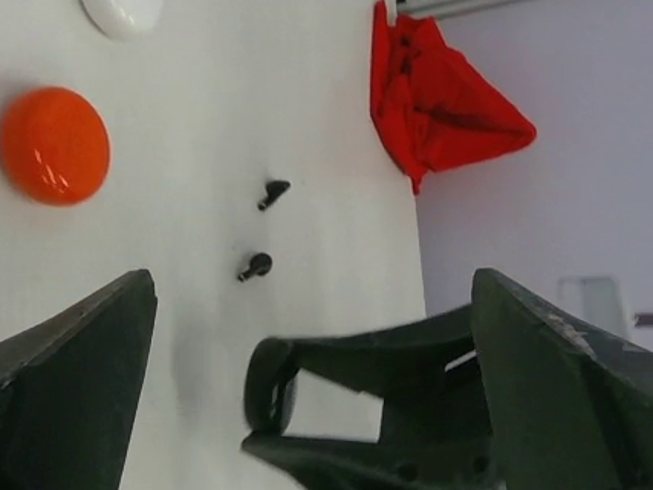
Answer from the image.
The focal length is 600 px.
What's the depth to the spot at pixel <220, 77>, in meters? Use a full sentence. Looking through the camera, the spot at pixel <220, 77> is about 0.39 m away.
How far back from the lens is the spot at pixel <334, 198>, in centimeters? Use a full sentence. The spot at pixel <334, 198> lies at roughly 56 cm from the camera.
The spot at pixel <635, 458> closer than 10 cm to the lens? Yes.
